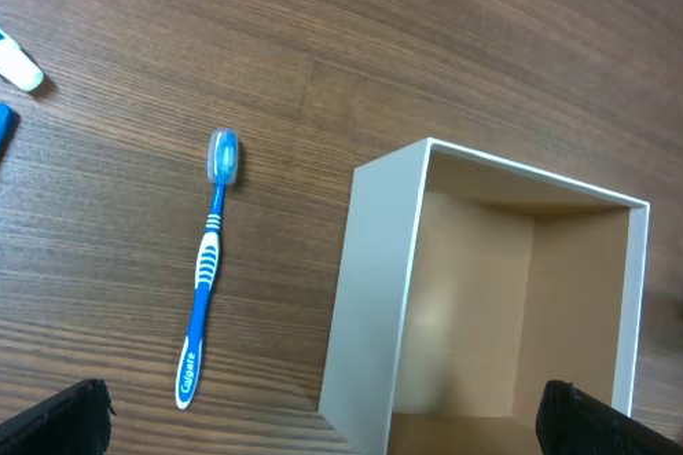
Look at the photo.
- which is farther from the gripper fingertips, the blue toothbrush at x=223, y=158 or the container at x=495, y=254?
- the container
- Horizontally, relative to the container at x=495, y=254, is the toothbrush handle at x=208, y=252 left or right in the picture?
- left
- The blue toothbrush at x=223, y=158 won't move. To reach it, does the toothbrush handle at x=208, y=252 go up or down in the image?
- up
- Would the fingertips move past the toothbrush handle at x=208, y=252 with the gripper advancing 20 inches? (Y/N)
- Y
